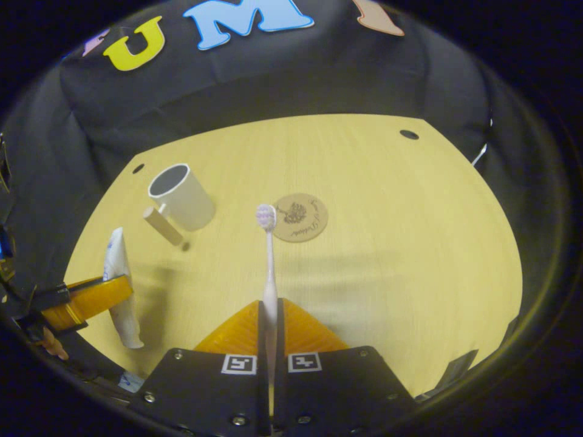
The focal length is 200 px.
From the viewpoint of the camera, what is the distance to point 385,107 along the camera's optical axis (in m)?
0.480

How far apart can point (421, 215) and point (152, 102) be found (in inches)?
36.17

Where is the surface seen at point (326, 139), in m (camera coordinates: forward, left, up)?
(0.404, -0.083, 0.200)

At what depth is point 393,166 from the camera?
32.4 cm

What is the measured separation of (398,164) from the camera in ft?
1.074

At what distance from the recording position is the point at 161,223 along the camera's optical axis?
0.189 metres

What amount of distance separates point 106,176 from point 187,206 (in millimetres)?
1101

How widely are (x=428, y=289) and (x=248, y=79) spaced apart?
70.8cm

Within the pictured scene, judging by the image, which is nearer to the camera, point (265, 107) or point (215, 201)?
point (215, 201)

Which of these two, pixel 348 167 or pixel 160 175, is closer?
pixel 160 175

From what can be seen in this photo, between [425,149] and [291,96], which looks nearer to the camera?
[425,149]

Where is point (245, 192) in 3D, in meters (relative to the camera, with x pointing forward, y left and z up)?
(0.316, 0.077, 0.051)

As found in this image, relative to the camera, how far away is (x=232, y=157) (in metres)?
0.402

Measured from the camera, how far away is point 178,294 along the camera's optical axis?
0.209 m

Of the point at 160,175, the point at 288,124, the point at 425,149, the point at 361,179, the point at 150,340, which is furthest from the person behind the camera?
the point at 288,124

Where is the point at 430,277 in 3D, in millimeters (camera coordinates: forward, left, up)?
(187, -176, -79)

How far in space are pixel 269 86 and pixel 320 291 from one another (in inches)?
24.52

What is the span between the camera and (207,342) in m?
0.077

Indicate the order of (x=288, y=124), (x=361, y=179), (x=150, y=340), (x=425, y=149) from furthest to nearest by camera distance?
(x=288, y=124) > (x=425, y=149) > (x=361, y=179) > (x=150, y=340)

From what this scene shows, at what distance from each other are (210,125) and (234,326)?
733 millimetres

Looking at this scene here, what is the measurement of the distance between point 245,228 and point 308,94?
1.684ft

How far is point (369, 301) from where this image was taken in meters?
0.184

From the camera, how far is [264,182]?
0.326 metres
